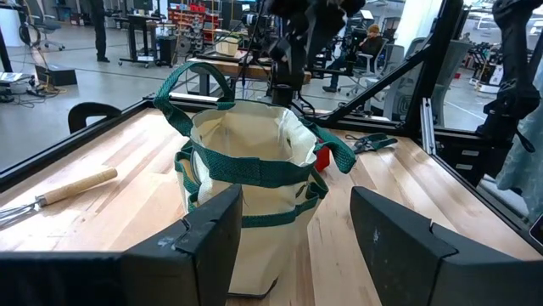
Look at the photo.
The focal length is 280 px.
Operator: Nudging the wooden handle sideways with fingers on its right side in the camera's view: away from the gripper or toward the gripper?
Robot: Away from the gripper
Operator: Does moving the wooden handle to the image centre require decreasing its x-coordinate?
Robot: No
